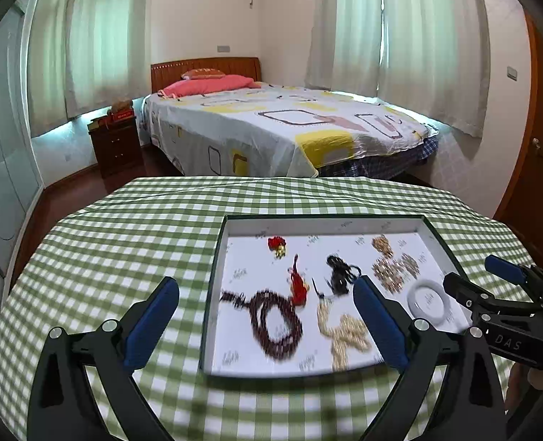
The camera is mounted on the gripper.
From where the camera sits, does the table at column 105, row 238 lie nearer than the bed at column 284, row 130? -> yes
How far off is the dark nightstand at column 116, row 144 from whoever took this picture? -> 148.8 cm
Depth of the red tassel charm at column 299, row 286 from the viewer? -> 24.0 cm
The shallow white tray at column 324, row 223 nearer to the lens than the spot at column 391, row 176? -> yes
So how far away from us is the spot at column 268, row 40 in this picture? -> 200.7 cm
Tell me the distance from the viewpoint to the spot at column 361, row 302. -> 10.0 cm
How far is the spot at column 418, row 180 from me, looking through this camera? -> 147.8 cm
